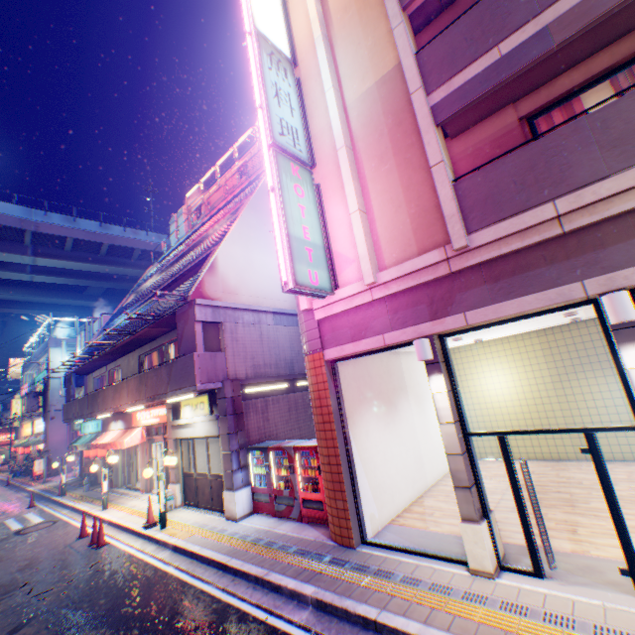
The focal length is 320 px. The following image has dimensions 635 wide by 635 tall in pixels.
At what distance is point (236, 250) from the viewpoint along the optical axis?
43.0 ft

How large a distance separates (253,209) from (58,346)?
2979 centimetres

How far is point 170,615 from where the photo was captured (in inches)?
242

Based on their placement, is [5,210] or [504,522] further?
[5,210]

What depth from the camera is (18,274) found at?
127 ft

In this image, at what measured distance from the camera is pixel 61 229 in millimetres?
35156

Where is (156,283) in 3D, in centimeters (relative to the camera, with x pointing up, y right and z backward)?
(212, -999, -1967)

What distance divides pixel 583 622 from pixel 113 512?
15.6 metres

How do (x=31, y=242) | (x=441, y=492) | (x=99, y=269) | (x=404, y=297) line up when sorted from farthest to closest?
(x=99, y=269), (x=31, y=242), (x=441, y=492), (x=404, y=297)

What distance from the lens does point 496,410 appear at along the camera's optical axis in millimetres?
12031

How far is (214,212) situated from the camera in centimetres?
2220

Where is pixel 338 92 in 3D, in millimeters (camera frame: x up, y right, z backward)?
(5823, 553, -8227)

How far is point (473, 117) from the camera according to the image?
685 centimetres

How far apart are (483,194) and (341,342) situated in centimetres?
423

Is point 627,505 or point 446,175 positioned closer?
point 446,175

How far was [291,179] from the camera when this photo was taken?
7473mm

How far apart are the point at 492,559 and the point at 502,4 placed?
9.79 meters

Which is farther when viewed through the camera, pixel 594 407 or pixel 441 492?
pixel 594 407

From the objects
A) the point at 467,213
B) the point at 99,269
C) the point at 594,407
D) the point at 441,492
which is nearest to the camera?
the point at 467,213

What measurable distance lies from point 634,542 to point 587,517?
111 cm

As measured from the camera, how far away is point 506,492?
877 cm

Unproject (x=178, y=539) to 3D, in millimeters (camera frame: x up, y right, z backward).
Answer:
(-6488, -4078, -9289)

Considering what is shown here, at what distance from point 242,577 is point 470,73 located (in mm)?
11304
